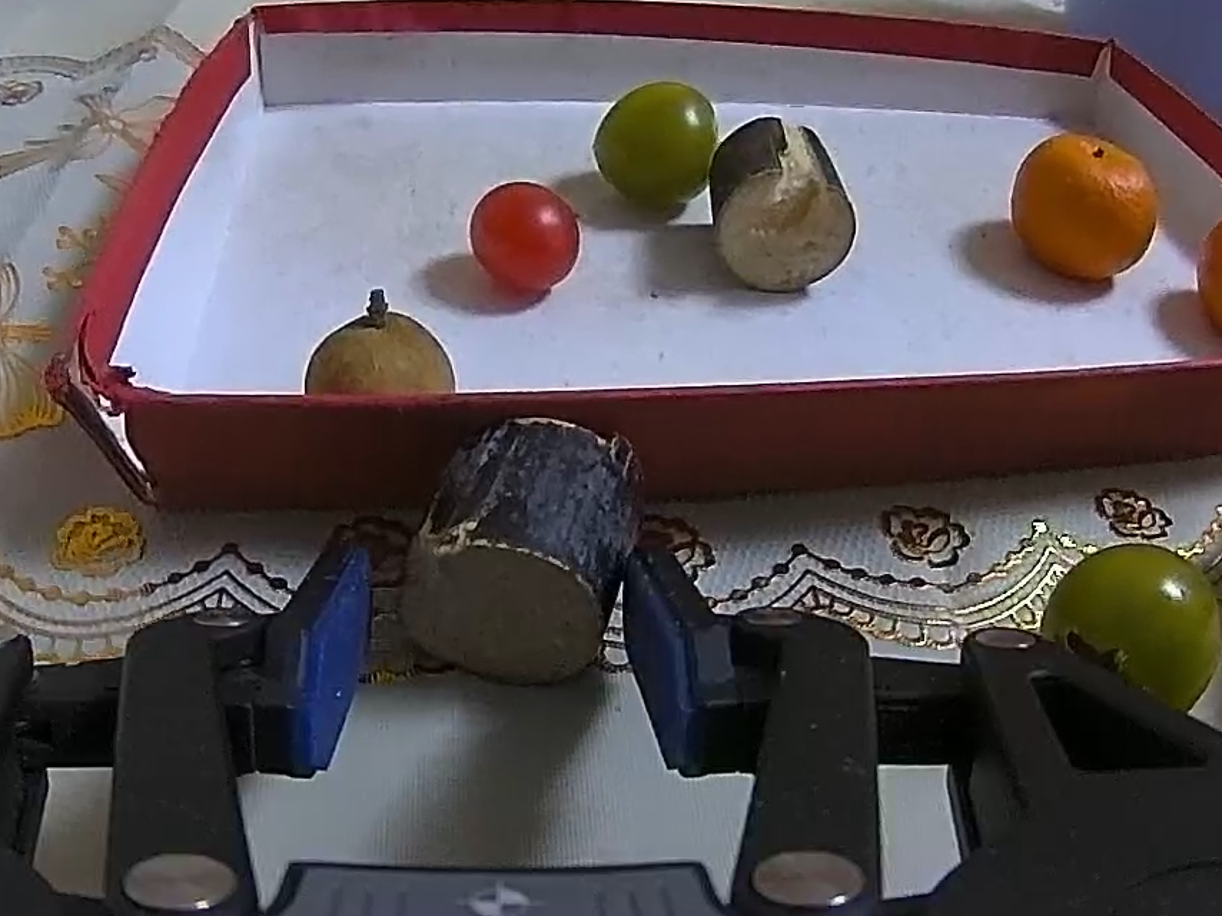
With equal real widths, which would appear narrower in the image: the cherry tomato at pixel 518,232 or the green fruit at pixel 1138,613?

The cherry tomato

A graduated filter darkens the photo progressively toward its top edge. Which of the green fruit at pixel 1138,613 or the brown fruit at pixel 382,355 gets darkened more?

The brown fruit

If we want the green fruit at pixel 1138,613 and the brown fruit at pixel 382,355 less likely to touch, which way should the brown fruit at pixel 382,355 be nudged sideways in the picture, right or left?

Left

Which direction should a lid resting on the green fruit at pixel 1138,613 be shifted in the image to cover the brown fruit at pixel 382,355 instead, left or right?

Left

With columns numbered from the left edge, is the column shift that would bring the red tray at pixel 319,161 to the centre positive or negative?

Positive

